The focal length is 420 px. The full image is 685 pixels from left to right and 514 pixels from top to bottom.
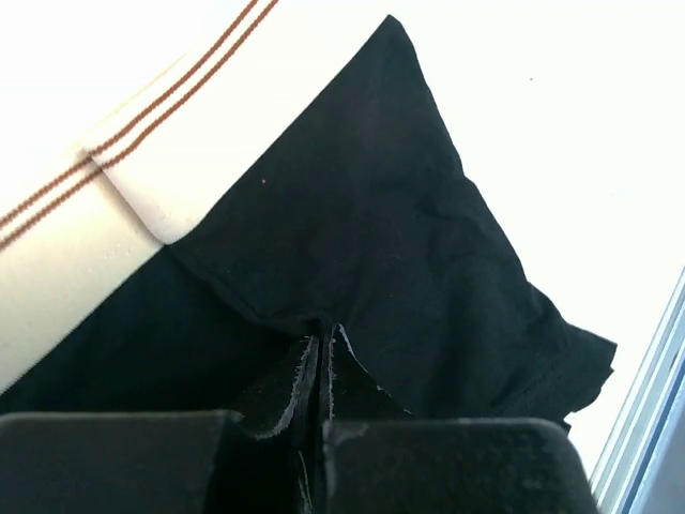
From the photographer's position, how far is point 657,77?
0.978 feet

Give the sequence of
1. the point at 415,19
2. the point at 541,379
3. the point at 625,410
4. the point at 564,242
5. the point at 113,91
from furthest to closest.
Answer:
1. the point at 625,410
2. the point at 564,242
3. the point at 541,379
4. the point at 415,19
5. the point at 113,91

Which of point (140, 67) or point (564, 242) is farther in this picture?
point (564, 242)

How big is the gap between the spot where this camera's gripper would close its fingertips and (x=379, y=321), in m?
0.025

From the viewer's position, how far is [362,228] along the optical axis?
0.518 feet

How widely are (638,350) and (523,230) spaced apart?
187 millimetres

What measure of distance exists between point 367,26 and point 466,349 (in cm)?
13.9

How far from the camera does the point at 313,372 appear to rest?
10.3cm

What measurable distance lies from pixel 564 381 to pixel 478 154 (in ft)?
0.446

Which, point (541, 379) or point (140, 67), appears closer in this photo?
point (140, 67)

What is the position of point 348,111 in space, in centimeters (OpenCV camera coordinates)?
(0.0, -5.5, 15.4)

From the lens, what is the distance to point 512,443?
3.3cm

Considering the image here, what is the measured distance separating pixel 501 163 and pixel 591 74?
0.329ft

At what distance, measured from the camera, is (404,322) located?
169 mm

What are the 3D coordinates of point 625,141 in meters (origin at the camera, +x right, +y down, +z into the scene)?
(0.189, -0.081, 0.282)

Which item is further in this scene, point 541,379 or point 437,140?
point 541,379

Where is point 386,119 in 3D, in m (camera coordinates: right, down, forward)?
(0.015, -0.055, 0.163)

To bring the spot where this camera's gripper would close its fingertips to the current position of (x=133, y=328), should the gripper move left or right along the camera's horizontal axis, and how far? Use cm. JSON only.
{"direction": "left", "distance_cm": 5.5}

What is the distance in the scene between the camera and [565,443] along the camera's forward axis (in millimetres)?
34

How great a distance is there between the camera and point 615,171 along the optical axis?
279 millimetres

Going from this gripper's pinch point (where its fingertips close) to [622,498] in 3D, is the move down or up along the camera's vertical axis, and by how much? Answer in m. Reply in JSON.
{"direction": "down", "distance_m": 0.165}

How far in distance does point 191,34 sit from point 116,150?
4.4 centimetres

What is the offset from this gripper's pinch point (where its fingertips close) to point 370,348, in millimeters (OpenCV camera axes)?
(16, 10, 14)

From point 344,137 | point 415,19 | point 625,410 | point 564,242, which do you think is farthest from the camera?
point 625,410

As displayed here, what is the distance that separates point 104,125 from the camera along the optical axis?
4.58 inches

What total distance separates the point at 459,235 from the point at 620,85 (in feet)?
0.616

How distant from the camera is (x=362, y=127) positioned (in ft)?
0.514
